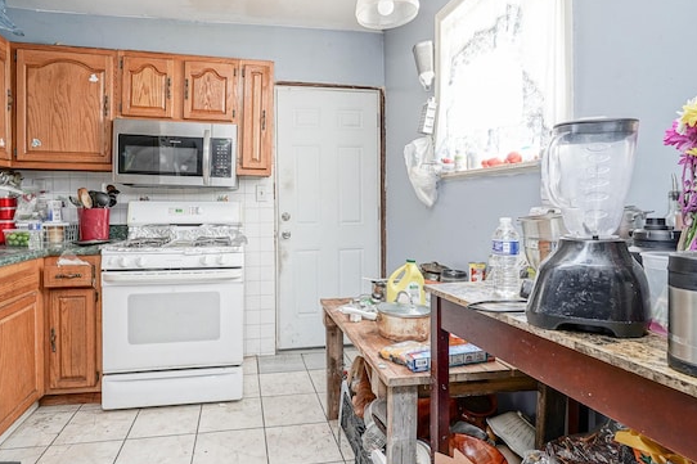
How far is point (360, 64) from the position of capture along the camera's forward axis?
353 cm

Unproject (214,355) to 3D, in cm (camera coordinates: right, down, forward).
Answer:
(-80, 73, 264)

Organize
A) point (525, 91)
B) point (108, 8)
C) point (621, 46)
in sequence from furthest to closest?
point (108, 8) → point (525, 91) → point (621, 46)

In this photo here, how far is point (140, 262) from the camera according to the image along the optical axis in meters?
2.53

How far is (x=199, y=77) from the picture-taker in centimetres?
298

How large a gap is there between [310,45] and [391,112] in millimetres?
845

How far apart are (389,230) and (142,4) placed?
2.42 meters

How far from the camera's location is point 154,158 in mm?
2845

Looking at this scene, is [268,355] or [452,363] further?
[268,355]

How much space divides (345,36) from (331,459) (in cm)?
299

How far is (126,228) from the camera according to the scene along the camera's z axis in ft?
10.4

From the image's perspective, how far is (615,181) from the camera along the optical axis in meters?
0.92

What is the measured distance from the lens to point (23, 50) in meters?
2.73

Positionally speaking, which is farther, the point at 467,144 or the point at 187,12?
the point at 187,12

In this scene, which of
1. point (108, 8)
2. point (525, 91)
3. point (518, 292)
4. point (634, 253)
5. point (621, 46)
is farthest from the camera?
point (108, 8)

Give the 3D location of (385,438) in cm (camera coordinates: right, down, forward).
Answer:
(13, 73, 159)

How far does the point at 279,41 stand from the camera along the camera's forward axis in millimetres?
3401

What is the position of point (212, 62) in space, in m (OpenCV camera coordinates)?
(-0.94, -1.17, 2.98)

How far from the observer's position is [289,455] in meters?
2.09

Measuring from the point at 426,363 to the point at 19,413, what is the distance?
7.31 feet

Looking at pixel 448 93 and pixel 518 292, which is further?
pixel 448 93

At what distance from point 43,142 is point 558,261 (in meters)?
3.16

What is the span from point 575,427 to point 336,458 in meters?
1.10
